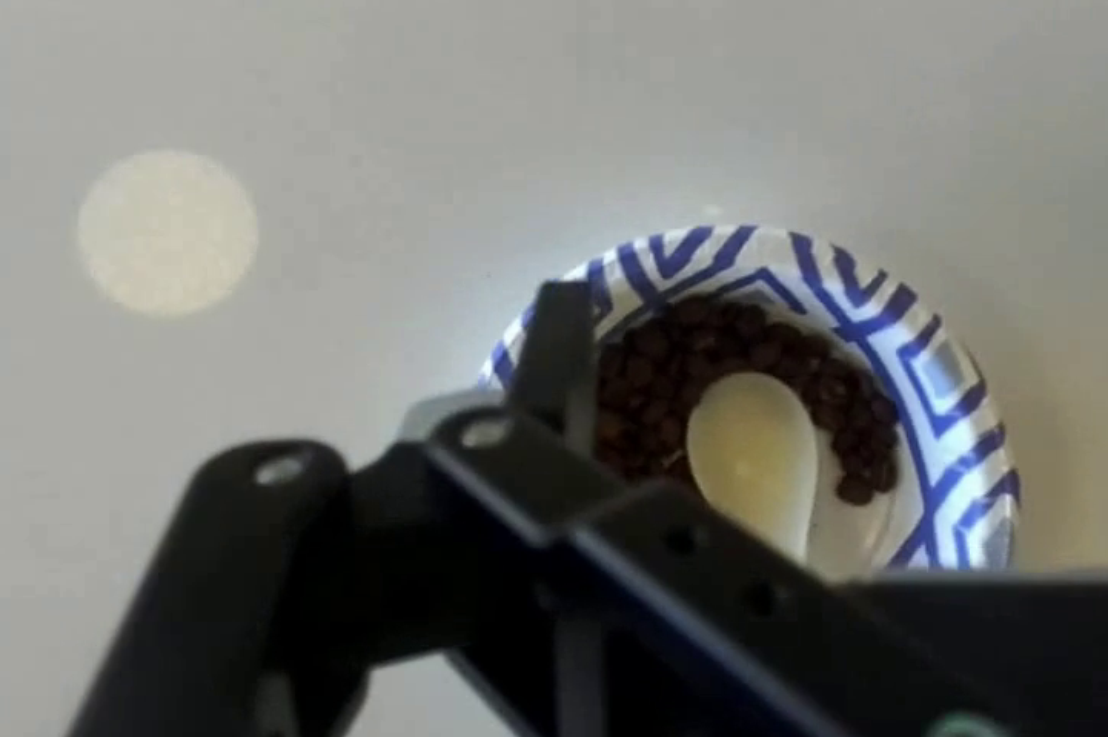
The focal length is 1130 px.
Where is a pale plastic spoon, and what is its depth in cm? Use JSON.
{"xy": [753, 441], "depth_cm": 32.8}
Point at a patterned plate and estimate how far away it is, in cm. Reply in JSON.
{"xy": [938, 521], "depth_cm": 30.8}
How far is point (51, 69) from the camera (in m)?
0.338
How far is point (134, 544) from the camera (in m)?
0.344
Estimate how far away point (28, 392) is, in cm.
34.3
